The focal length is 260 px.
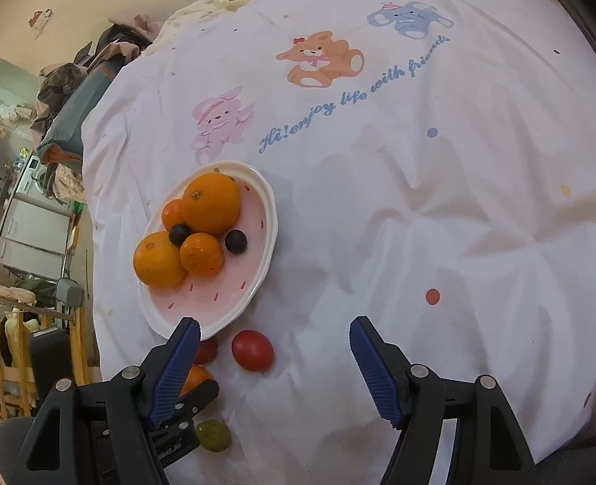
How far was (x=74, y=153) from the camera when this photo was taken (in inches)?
15.31

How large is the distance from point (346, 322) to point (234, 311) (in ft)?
0.286

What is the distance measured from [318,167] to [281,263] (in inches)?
3.58

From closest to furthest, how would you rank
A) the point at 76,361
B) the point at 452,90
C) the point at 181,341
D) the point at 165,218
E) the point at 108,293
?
the point at 181,341
the point at 452,90
the point at 165,218
the point at 108,293
the point at 76,361

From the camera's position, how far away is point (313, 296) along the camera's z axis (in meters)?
0.196

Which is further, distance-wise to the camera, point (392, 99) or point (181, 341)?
point (392, 99)

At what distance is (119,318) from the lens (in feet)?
0.864

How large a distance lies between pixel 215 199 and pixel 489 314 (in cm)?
24.0

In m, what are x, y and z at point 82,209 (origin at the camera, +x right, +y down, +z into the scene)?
(-2.086, -0.354, 1.834)

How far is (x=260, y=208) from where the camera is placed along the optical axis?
238 millimetres

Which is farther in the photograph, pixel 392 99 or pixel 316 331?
pixel 392 99

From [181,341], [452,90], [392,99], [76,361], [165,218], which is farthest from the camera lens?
[76,361]

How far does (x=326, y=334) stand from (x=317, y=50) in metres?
0.345

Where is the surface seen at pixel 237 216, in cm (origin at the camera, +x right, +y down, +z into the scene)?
(-6.0, -2.7, 25.1)

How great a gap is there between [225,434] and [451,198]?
264 mm

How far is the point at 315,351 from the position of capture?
6.86 inches

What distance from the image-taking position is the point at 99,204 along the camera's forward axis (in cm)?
36.1

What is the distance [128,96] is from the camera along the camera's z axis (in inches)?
18.88

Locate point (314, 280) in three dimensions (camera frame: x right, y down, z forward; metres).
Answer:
(0.013, 0.030, 0.199)

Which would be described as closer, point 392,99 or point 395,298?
point 395,298

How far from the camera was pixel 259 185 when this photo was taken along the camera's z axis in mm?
236

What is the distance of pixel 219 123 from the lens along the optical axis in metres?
0.316

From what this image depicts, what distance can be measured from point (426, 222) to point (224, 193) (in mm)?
178
